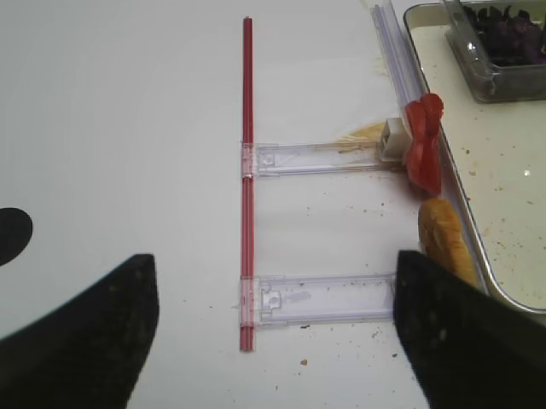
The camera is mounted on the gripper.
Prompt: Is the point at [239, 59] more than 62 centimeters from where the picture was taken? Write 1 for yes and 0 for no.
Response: 0

